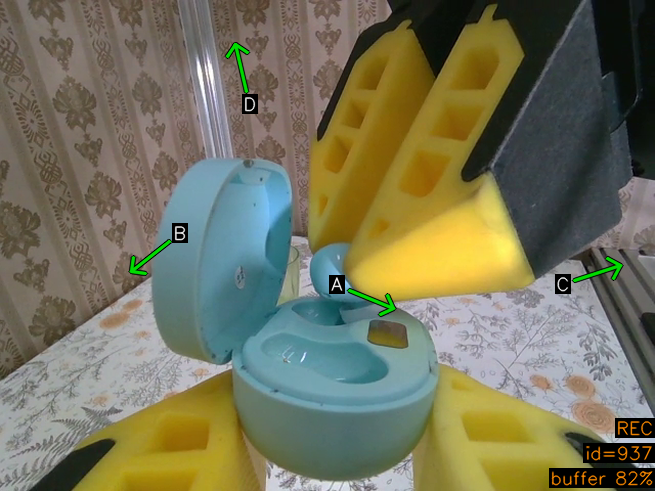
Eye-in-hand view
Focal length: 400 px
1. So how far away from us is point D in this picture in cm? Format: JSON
{"answer_cm": 75.8}
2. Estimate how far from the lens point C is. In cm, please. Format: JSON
{"answer_cm": 63.2}
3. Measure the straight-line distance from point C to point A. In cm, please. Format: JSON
{"answer_cm": 69.6}
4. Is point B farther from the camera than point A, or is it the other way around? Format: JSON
{"answer": "point B"}
